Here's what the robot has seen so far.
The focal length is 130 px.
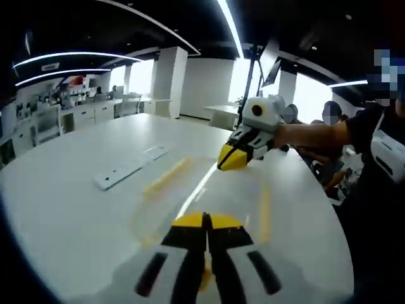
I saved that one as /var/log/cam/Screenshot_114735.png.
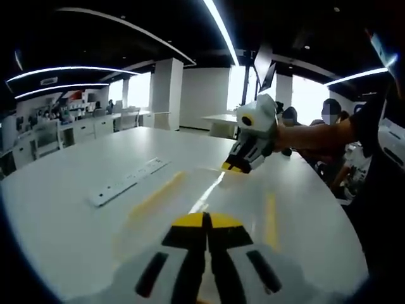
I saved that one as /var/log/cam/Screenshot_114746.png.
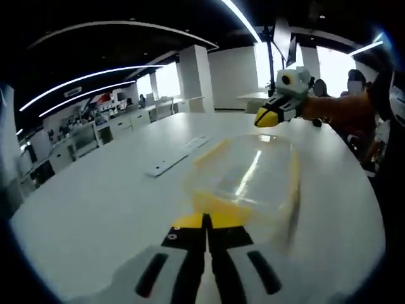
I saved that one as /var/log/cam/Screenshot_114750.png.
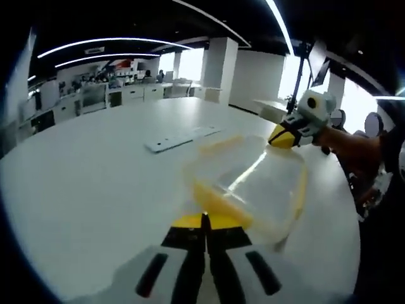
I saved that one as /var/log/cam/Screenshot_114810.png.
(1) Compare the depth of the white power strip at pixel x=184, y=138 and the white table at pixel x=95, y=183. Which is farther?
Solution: white power strip
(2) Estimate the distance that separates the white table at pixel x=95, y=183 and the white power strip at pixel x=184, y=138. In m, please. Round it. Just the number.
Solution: 0.3
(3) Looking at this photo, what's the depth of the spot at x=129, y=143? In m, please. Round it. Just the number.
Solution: 0.3
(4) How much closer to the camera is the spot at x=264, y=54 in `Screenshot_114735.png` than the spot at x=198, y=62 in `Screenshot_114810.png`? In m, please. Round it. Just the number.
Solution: 4.6
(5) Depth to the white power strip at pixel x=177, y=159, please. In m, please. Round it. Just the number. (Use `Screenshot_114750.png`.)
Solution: 0.4
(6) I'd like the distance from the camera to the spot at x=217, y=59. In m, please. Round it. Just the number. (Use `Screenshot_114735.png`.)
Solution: 4.4
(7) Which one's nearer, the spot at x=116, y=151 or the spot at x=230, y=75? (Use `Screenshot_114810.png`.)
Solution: spot at x=116, y=151
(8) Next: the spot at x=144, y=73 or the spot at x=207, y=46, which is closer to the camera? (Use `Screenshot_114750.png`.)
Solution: spot at x=207, y=46
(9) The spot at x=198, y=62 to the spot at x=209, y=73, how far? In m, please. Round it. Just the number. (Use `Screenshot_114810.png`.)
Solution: 1.8
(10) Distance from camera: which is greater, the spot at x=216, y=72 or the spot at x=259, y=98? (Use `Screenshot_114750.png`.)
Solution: spot at x=216, y=72
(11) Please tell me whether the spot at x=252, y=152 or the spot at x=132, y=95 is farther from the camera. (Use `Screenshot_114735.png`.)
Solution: spot at x=132, y=95
